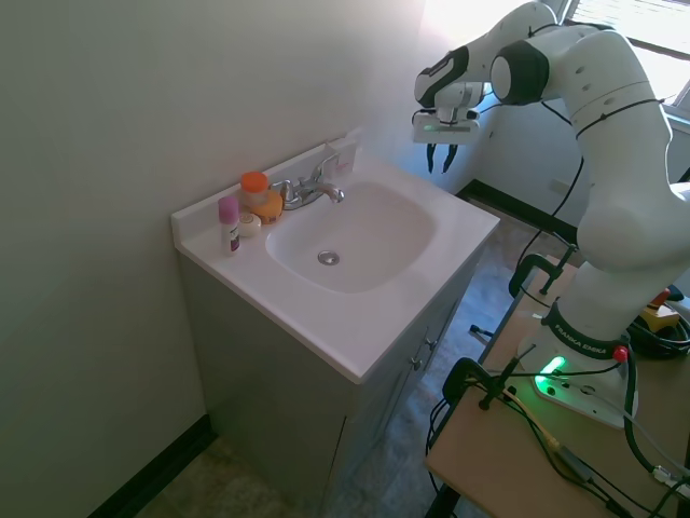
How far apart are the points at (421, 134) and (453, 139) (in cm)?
9.9
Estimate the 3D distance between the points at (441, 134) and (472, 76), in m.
0.33
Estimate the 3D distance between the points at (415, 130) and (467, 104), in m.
0.18
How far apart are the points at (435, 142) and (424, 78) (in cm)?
24.2
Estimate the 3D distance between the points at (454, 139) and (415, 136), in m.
0.12
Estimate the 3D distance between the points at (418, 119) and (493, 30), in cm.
38.1
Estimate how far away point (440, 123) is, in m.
1.22
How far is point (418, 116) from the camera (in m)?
1.23
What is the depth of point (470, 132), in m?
1.25
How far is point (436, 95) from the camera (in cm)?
104.4
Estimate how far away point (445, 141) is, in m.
1.26
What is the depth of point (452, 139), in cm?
125.6
